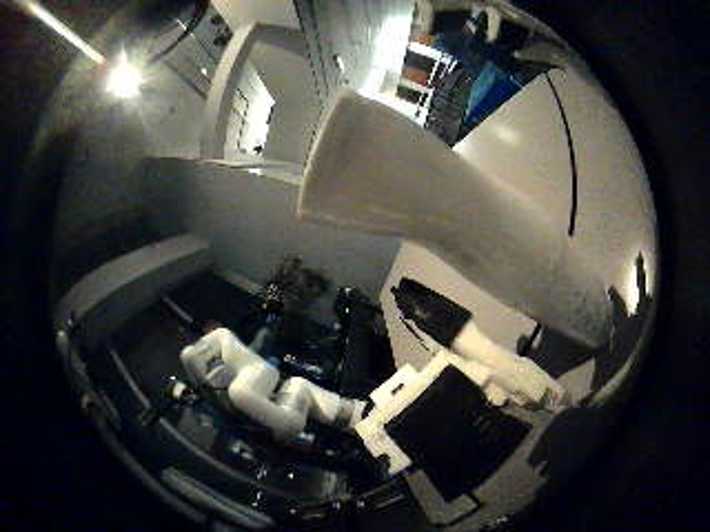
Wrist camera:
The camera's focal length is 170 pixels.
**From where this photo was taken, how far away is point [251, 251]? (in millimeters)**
2286 millimeters

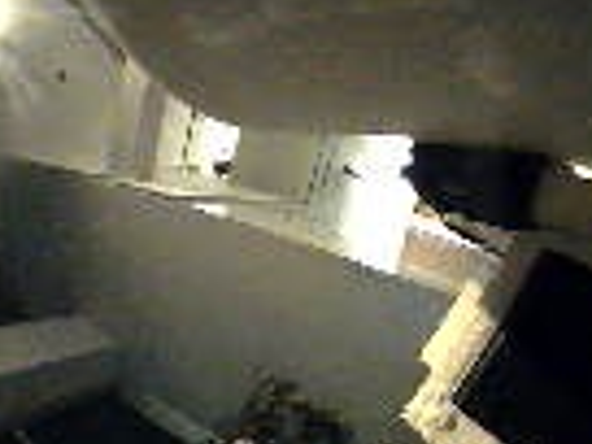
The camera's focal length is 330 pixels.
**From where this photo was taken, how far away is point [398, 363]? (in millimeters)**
1742 millimeters

